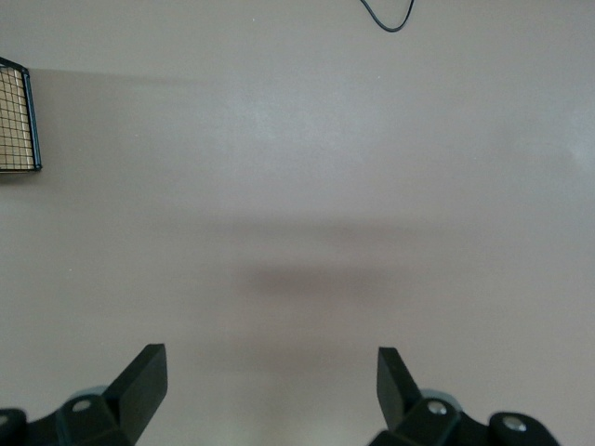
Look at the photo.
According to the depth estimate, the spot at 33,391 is 0.638 meters from the camera.
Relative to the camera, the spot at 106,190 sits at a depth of 0.580 meters.
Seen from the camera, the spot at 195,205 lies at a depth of 0.584 meters.
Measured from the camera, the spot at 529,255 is 0.598 meters away.
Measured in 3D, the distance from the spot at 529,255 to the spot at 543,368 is 0.212 meters.
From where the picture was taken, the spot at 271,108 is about 0.560 meters away.
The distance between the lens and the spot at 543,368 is 0.632 meters.
